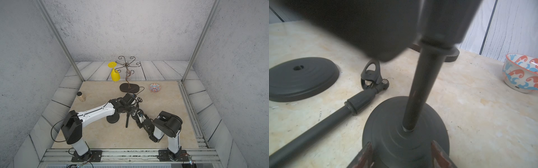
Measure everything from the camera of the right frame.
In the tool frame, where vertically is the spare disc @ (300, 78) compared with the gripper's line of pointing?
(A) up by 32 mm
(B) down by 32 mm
A
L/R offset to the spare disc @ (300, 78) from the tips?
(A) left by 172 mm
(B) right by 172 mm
A
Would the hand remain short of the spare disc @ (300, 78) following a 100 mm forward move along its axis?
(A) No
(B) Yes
A
